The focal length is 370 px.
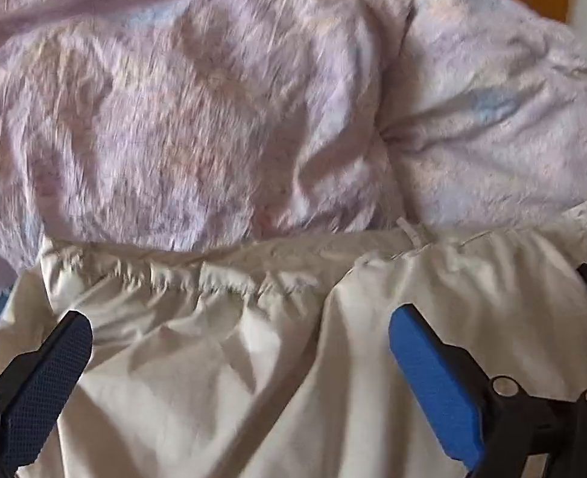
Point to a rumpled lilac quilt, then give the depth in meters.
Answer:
(153,103), 0.252 meters

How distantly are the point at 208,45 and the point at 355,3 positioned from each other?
0.14m

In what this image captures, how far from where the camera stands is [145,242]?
0.913 ft

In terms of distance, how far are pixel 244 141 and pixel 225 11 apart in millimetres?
120

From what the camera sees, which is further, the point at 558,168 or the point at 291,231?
the point at 558,168

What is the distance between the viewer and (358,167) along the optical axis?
0.32 m

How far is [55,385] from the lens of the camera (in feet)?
0.26

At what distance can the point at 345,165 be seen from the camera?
0.32 metres

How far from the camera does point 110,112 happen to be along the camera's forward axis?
0.833 feet

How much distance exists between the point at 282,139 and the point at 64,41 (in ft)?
0.70

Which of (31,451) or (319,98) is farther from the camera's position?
(319,98)

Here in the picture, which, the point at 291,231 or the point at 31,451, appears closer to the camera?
the point at 31,451

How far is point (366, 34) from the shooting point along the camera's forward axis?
0.28m

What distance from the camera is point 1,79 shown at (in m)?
0.22

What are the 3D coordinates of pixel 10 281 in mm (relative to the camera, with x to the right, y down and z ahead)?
(-257, 46, 268)

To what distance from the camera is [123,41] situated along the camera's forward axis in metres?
0.25

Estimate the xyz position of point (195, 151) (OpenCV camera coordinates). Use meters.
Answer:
(-0.071, -0.064, 0.261)

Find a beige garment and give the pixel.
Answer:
(243, 387)

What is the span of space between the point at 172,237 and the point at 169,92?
11.2 cm
